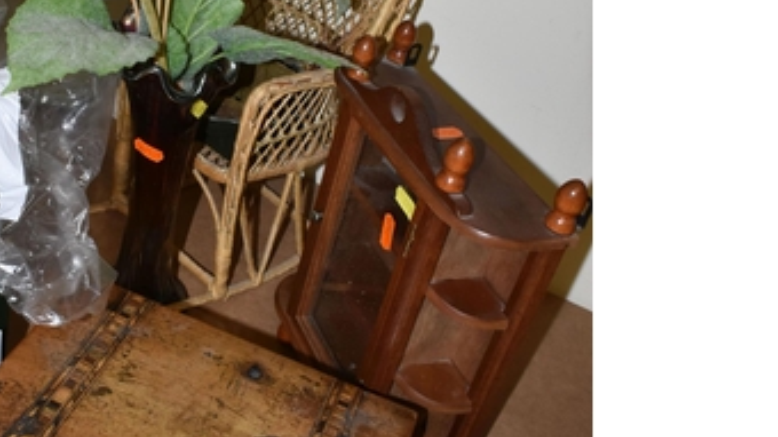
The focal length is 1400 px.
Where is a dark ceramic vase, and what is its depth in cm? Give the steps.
Position in the image: (161, 172)
Edges: (143, 296), (175, 85)
Span in pixels = √((175 - 143)² + (296 - 85)²) = 213 px
Physical span ≈ 15.0 cm
Distance = focal length × physical span / span in pixels = 1400 × 15.0 / 213 = 98.6 cm
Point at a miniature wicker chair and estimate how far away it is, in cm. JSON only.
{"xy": [307, 99], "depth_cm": 111.9}
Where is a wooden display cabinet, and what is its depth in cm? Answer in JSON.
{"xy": [424, 257], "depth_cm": 96.1}
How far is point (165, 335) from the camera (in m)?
0.996
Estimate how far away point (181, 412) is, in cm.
93.9
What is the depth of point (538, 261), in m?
0.937
